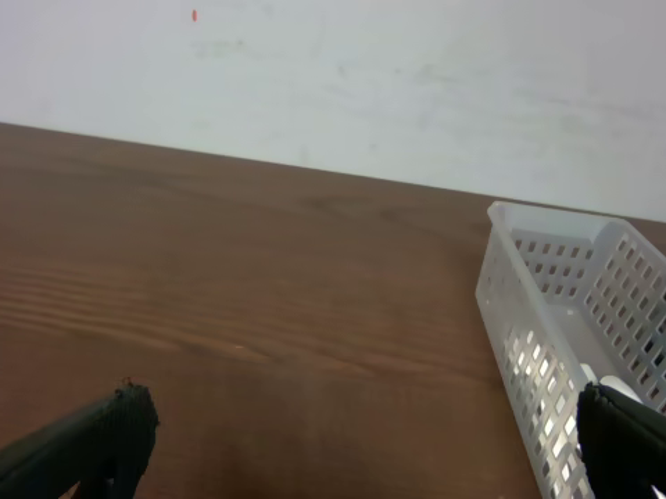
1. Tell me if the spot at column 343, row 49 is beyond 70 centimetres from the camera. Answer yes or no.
no
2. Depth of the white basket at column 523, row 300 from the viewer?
29 centimetres
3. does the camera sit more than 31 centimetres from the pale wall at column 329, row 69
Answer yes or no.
yes
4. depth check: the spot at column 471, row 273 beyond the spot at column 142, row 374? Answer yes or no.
yes
